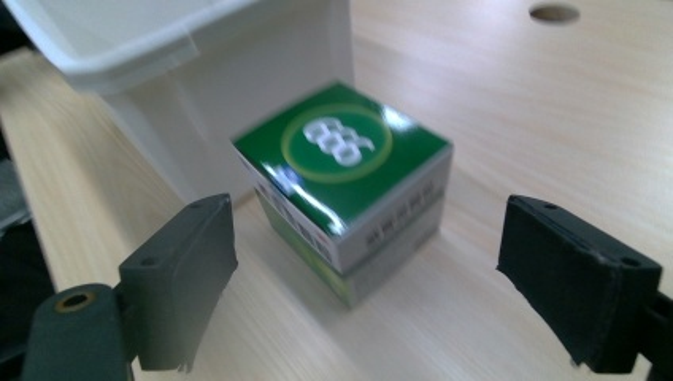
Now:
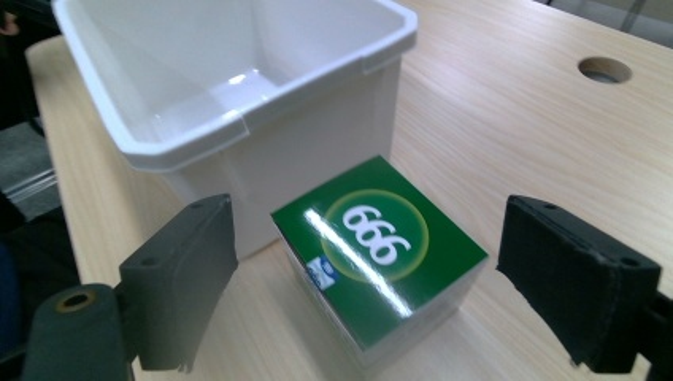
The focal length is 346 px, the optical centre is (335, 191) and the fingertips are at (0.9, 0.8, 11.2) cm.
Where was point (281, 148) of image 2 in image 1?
[237, 78]
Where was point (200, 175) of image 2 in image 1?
[151, 101]
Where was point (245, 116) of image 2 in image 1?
[190, 30]
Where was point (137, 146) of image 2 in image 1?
[74, 63]
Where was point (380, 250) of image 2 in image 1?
[344, 152]
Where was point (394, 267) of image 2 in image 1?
[360, 165]
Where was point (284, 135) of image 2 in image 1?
[238, 62]
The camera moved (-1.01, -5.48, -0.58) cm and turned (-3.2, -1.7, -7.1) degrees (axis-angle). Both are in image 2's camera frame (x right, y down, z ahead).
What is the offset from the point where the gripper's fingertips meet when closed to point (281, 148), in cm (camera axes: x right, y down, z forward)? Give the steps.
In image 1: (237, 78)
Lens distortion: small
Corrected for the turn = (237, 78) rotated by (3.2, 1.7, 7.1) degrees = (262, 46)
Parallax in y = 46 − 148 = -102 px
Pixels from centre = 46 − 191 = -145 px
Depth = (focal length × move down − pixels from centre × move ahead) ÷ parallax = (346 × (-5.48) − (-145) × (-0.58)) ÷ (-102) = (-1896.08 − 84.1) ÷ (-102) = -1980.18 ÷ (-102) = 19.4 cm
Right of the camera = (x − centre x) × depth ÷ focal length = (281 − 335) × 19.4 ÷ 346 = -3.0 cm
Down from the camera = (y − centre y) × depth ÷ focal length = (148 − 191) × 19.4 ÷ 346 = -2.4 cm
From the fingertips = (right, down, depth) − fingertips = (-3.0, -2.4, 19.4) − (0.9, 0.8, 11.2) = (-3.9, -3.2, 8.2) cm
Between the fingers? no
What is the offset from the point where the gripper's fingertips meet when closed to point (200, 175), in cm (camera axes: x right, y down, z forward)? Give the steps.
In image 1: (151, 101)
Lens distortion: small
Corrected for the turn = (151, 101) rotated by (3.2, 1.7, 7.1) degrees = (174, 60)
Parallax in y = 60 − 175 = -115 px
Pixels from centre = 60 − 191 = -131 px
Depth = (focal length × move down − pixels from centre × move ahead) ÷ parallax = (346 × (-5.48) − (-131) × (-0.58)) ÷ (-115) = (-1896.08 − 75.98) ÷ (-115) = -1972.06 ÷ (-115) = 17.1 cm
Right of the camera = (x − centre x) × depth ÷ focal length = (200 − 335) × 17.1 ÷ 346 = -6.7 cm
Down from the camera = (y − centre y) × depth ÷ focal length = (175 − 191) × 17.1 ÷ 346 = -0.8 cm
From the fingertips = (right, down, depth) − fingertips = (-6.7, -0.8, 17.1) − (0.9, 0.8, 11.2) = (-7.6, -1.6, 5.9) cm
Between the fingers? no
